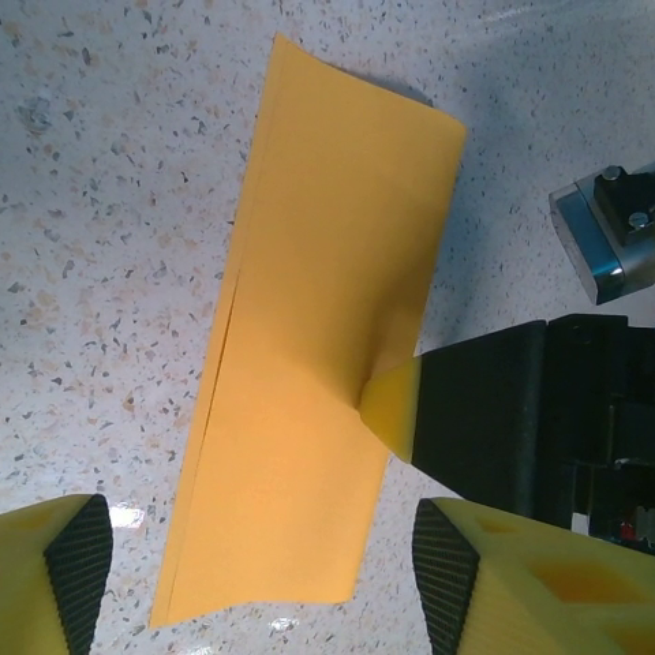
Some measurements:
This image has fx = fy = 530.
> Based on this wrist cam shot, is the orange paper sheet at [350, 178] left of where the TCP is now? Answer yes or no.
No.
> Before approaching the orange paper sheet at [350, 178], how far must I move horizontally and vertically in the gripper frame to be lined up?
3.2 centimetres to the right; 3.2 centimetres up.
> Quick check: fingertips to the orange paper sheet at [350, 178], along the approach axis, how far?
Around 13.6 centimetres.
